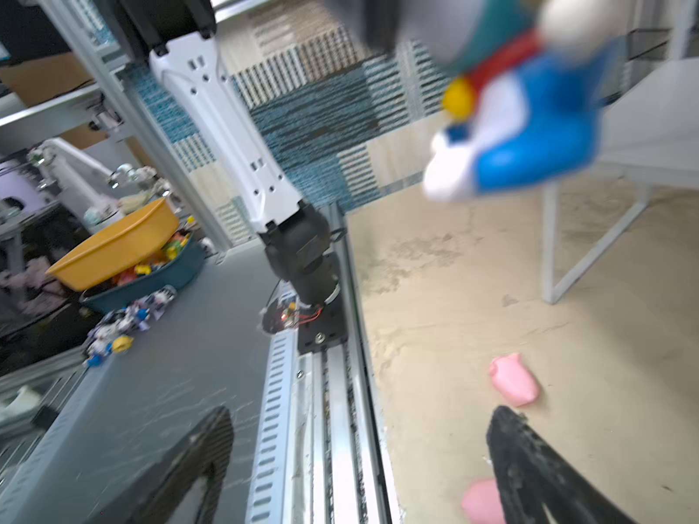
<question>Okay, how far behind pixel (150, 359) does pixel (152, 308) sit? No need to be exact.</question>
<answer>9 centimetres</answer>
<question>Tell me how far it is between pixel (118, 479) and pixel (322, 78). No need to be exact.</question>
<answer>67 centimetres</answer>
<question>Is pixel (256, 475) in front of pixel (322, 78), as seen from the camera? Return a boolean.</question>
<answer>true</answer>
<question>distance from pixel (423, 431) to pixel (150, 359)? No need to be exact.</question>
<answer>48 centimetres</answer>
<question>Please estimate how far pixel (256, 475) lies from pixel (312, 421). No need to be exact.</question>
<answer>7 centimetres</answer>
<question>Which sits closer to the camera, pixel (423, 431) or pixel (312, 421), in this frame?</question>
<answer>pixel (423, 431)</answer>
